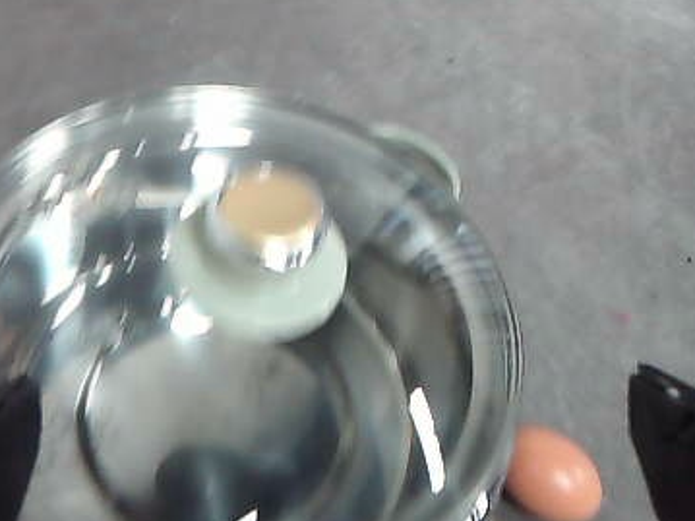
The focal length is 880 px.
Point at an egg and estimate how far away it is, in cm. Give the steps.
Position in the image: (550, 481)
Edge pixels: (547, 520), (565, 437)
Size in pixels = √((565 − 547)² + (520 − 437)²) = 85 px
Real size ≈ 4.4 cm
Depth = focal length × real size / size in pixels = 880 × 4.4 / 85 = 45.6 cm
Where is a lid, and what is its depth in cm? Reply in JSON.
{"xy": [254, 312], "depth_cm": 32.7}
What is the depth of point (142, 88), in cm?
63.6
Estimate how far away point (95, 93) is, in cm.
62.1
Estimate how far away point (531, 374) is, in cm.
54.5
